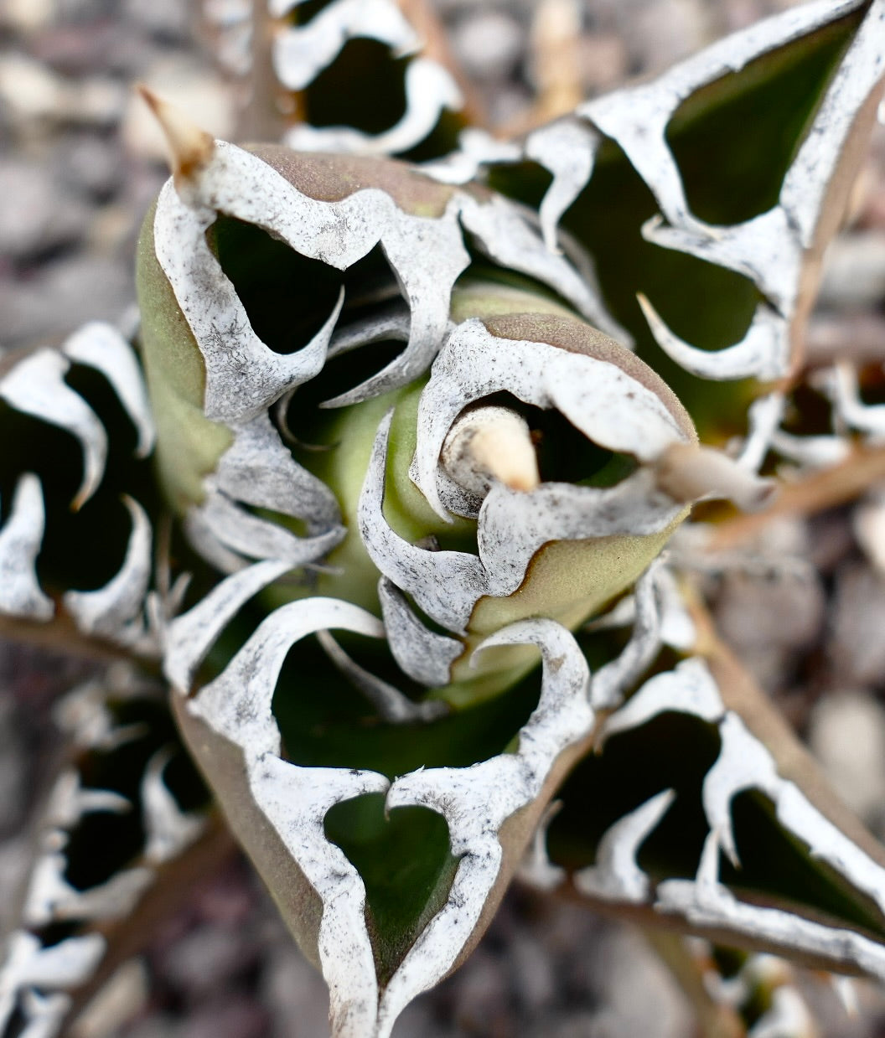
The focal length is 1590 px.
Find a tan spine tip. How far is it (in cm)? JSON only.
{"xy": [180, 139], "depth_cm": 16.1}
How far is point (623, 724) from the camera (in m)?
0.218
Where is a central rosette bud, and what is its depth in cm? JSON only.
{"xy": [401, 405], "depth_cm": 19.5}
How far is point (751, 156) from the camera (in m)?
0.217
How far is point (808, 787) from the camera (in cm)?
21.5
